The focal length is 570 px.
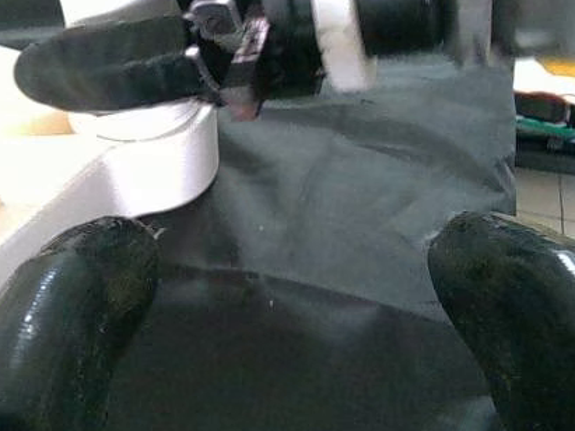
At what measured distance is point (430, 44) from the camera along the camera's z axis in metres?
0.150

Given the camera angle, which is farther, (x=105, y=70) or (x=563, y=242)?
(x=105, y=70)

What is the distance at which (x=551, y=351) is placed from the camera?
69 mm

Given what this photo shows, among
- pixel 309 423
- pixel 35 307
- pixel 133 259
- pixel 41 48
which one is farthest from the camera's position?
pixel 41 48

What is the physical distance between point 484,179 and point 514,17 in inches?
2.02

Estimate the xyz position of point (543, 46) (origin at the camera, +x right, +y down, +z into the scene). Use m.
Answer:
(0.061, -0.040, 0.140)

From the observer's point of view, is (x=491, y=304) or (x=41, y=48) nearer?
(x=491, y=304)

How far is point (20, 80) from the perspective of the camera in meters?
0.166

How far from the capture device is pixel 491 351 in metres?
0.082

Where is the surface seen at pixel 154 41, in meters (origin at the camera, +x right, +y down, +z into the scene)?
(-0.035, -0.045, 0.145)

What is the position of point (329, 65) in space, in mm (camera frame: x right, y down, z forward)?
(11, -40, 153)

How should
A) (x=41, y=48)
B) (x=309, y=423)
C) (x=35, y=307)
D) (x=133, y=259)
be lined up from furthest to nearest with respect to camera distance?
(x=41, y=48) → (x=309, y=423) → (x=133, y=259) → (x=35, y=307)

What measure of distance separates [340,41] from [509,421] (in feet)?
0.323

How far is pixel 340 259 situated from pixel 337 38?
0.058m

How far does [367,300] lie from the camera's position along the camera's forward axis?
0.148 meters

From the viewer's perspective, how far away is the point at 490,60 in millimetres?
150

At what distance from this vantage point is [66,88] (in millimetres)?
160

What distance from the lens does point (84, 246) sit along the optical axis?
3.12 inches

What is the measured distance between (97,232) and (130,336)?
0.018 metres

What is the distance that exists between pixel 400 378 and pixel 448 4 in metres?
0.089

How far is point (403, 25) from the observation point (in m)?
0.143

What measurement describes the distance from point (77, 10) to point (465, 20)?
110 mm

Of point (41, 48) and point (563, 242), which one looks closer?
point (563, 242)
